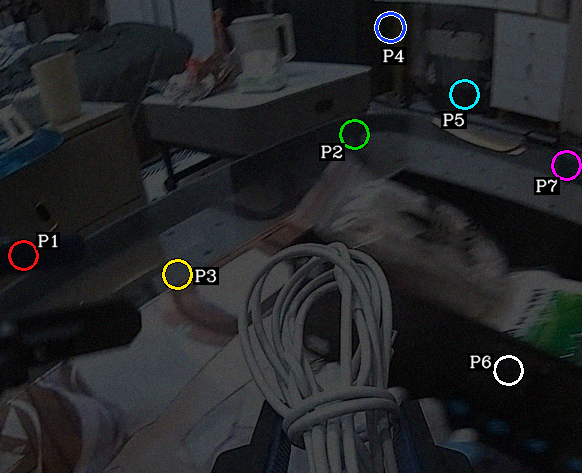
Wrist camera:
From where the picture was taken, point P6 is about 15.9 cm away.
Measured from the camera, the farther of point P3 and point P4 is point P4.
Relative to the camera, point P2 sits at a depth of 64.1 cm.
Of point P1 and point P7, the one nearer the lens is point P1.
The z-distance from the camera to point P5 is 205.0 cm.
